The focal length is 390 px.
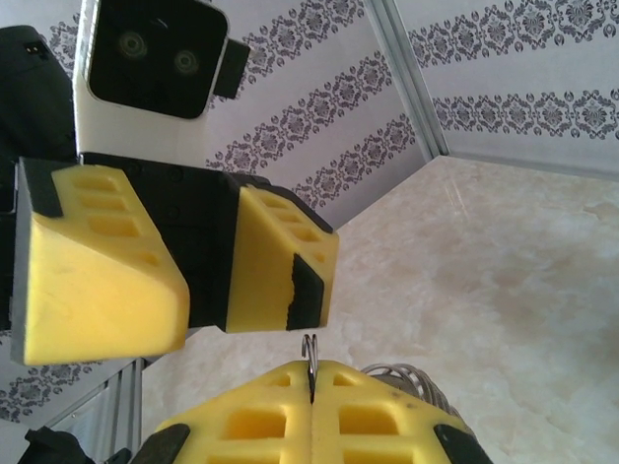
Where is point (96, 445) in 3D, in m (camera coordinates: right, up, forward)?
(-0.320, -0.321, 0.574)

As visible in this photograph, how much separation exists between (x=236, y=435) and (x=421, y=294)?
1.518 feet

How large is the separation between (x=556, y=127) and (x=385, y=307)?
0.37 metres

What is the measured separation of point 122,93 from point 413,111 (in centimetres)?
73.9

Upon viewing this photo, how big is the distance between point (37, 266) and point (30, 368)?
748 millimetres

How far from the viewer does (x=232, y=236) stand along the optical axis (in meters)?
0.15

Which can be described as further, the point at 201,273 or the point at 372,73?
the point at 372,73

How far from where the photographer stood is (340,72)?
2.375 feet

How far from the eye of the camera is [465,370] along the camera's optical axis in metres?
0.38

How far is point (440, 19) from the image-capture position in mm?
629

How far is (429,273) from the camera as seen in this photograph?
524 millimetres

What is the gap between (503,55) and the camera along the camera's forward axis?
57.1 centimetres

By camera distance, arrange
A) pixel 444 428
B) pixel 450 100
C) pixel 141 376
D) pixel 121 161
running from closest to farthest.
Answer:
pixel 444 428 → pixel 121 161 → pixel 141 376 → pixel 450 100

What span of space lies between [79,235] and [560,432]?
367 mm

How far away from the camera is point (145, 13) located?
12.8cm

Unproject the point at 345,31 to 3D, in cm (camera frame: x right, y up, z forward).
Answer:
(6.6, 36.6, 70.4)

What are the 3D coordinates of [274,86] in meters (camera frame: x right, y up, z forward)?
(-0.062, 0.258, 0.687)

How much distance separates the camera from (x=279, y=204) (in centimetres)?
14.6

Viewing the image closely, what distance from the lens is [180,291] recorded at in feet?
0.26

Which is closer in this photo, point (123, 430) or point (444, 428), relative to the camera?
point (444, 428)

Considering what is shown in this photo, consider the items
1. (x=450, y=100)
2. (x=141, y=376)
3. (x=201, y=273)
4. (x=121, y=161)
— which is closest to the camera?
(x=121, y=161)

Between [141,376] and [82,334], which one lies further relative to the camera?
[141,376]

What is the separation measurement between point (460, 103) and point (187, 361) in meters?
0.66
